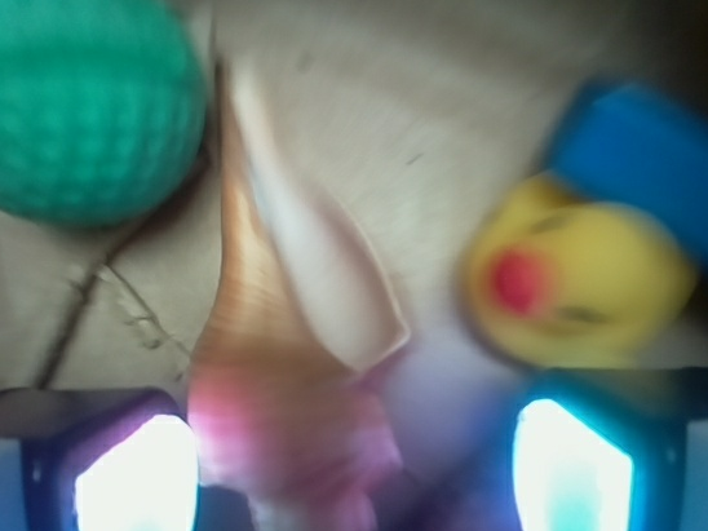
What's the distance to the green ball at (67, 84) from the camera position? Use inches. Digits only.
3
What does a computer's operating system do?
It manages the computer's hardware and lets other programs run.
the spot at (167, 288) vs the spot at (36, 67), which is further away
spot at (167, 288)
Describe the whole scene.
A brownish-orange and white seashell rests on a beige surface, with a green bumpy ball at the upper left and a yellow toy beside something blue on the right. Two gripper tips glow brightly at the bottom, casting pinkish and bluish light. The picture is rather blurry.
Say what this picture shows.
A seashell lies between a green textured ball and a yellow toy with a red spot, seen between two glowing gripper tips.
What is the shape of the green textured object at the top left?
Round
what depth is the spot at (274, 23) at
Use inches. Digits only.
4
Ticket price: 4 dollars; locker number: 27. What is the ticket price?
4 dollars
